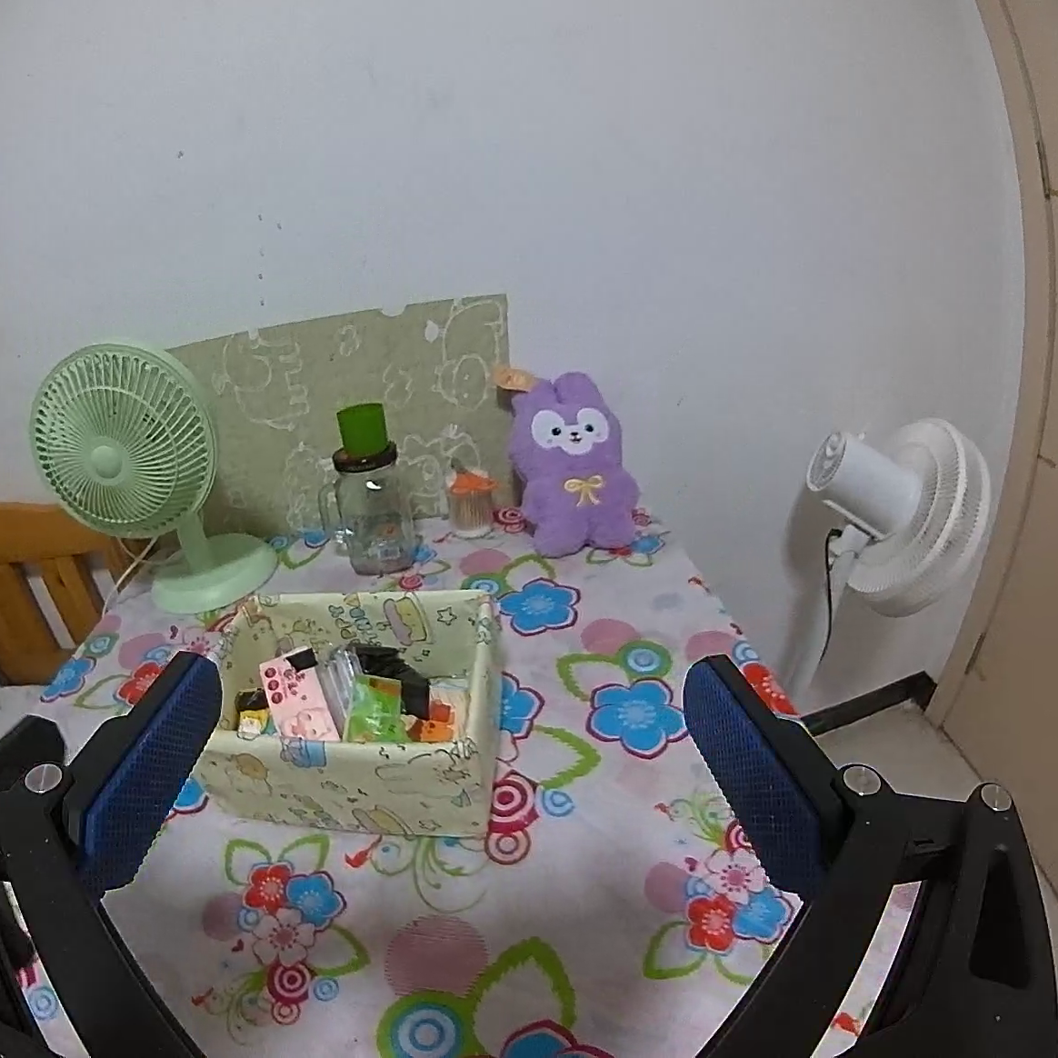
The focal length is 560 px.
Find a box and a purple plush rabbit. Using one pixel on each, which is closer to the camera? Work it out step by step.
Box: pixel (412, 789), depth ≈ 28.5 cm
Purple plush rabbit: pixel (579, 497), depth ≈ 60.7 cm
Comparison: 28.5 < 60.7
Closer: box
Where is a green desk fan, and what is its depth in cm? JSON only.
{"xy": [124, 444], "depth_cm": 47.2}
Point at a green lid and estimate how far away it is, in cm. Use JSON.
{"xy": [362, 424], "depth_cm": 58.2}
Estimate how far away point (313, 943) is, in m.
0.244
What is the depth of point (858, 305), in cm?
66.0
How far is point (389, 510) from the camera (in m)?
0.610
